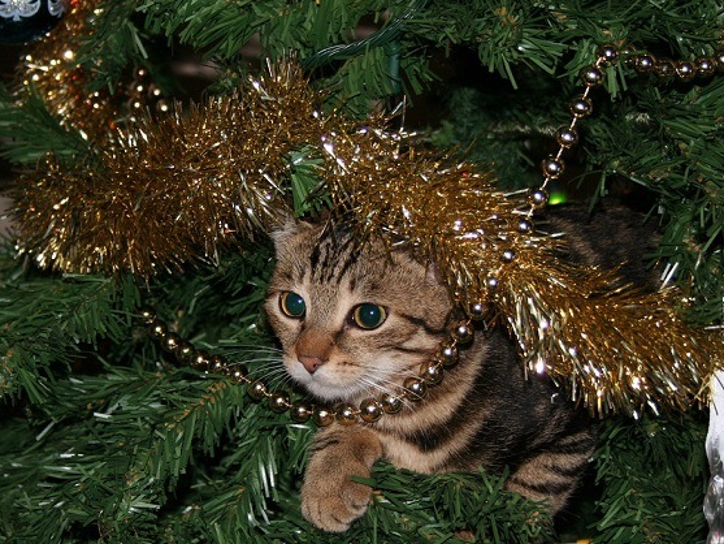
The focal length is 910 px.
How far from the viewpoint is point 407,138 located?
2.12ft

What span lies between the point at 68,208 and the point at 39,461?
267 mm

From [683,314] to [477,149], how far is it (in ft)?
1.26

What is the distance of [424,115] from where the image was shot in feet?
3.64

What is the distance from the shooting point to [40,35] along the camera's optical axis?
837mm

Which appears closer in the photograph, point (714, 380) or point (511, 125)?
point (714, 380)

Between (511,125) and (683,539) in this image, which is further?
(511,125)

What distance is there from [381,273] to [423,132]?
0.13 meters

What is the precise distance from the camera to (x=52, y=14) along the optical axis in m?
0.81

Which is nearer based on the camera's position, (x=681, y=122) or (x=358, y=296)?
(x=681, y=122)

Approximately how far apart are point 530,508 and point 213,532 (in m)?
0.24

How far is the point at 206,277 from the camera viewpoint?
823mm

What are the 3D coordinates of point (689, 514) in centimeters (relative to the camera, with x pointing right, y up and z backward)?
(26, -19, -72)

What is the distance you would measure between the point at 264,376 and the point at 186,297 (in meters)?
0.11

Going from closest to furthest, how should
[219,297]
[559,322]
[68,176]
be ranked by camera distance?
[559,322] < [68,176] < [219,297]

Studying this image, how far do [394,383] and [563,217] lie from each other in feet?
0.78

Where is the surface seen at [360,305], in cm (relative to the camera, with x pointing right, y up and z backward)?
(0, -3, -81)

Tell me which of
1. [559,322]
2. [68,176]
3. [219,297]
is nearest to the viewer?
[559,322]

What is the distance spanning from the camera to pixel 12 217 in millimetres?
822

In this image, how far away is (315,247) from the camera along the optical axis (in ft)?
2.78

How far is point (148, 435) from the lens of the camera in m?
0.72

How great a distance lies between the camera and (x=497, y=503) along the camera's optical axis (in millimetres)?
678

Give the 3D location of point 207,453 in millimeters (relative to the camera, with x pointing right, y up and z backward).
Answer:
(-126, -148, -739)
